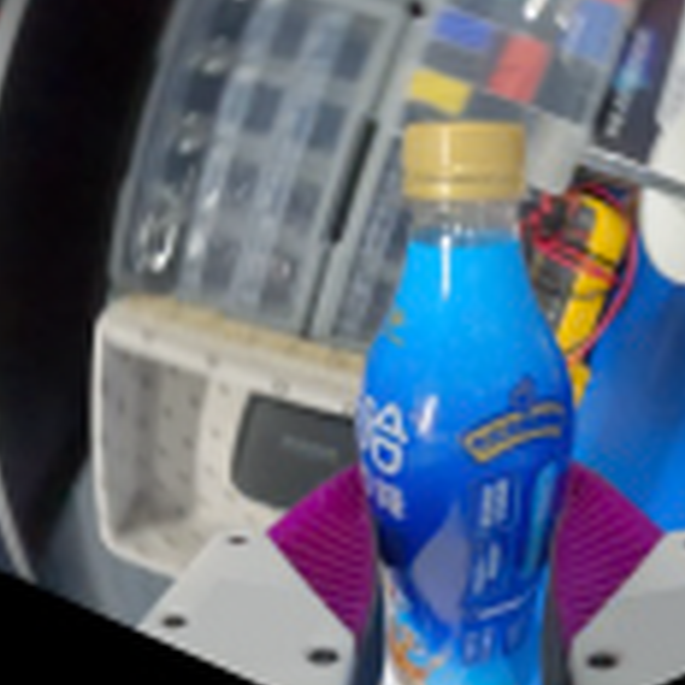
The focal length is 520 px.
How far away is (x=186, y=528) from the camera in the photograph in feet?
1.601

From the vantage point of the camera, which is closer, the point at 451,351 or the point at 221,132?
the point at 451,351

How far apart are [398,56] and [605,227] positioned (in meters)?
0.197

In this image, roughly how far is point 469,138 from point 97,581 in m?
1.110

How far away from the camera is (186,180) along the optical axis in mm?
386

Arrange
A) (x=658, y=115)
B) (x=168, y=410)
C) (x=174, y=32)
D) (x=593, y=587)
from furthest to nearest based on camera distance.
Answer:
(x=168, y=410)
(x=174, y=32)
(x=658, y=115)
(x=593, y=587)

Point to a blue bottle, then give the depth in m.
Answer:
(469, 469), 0.095 m

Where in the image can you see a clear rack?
(333, 38)

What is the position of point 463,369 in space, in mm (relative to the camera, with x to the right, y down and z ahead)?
(22, 5, 93)

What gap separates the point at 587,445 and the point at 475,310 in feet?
0.915

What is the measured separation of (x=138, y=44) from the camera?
1.317 ft

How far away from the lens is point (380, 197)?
0.384 metres

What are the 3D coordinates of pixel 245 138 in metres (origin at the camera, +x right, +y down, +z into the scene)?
(-0.081, -0.151, 0.372)

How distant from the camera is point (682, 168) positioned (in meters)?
0.163

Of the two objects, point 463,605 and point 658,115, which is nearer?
point 463,605

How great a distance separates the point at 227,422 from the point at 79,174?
0.833ft

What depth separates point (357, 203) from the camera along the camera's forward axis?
1.265 feet

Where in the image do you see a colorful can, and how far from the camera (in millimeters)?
(569,20), 270 millimeters

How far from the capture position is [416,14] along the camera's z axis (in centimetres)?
32.8

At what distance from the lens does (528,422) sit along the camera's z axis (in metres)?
0.093
